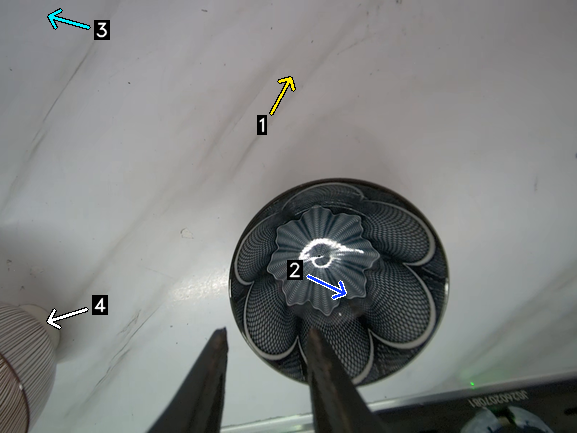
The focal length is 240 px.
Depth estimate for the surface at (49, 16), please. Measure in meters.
~0.145 meters
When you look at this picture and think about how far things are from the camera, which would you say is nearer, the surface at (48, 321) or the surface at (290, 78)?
the surface at (290, 78)
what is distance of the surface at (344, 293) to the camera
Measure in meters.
~0.188 meters
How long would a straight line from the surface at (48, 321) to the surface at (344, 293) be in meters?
~0.249 meters
